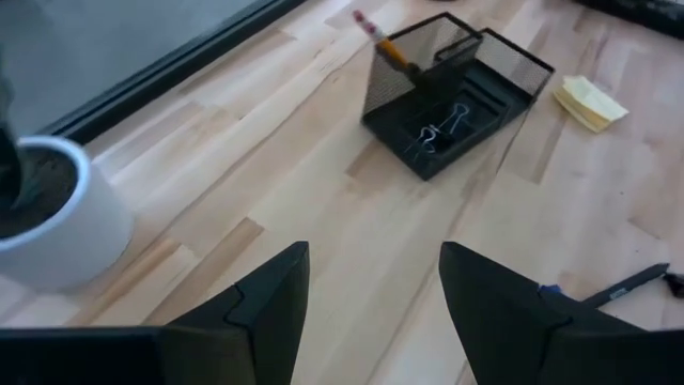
(1) Need to know the nearer one: the pen at column 625, row 286 or the spot at column 430, row 368.
Solution: The spot at column 430, row 368.
(2) The orange pencil at column 384, row 44: more than 21 centimetres from the lens or not?
Solution: Yes.
(3) What's the camera depth reading for the spot at column 593, row 205? Spell it out.
Solution: Thirty-five centimetres.
(4) At what distance from the camera does the spot at column 583, row 140 appear? Spell it out.
Solution: Forty centimetres.
